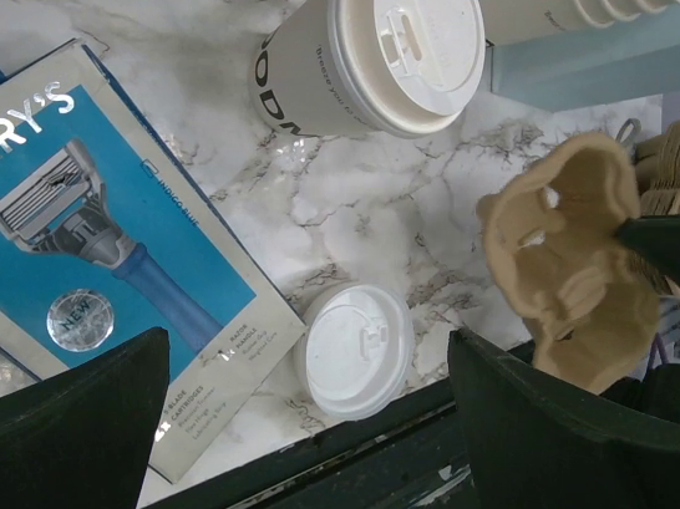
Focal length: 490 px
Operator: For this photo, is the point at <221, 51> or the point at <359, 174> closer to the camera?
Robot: point at <221, 51>
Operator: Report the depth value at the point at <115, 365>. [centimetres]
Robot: 10.9
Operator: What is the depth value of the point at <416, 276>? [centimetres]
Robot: 39.4
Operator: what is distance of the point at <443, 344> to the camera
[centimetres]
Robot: 42.0
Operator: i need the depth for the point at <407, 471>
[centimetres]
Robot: 40.3
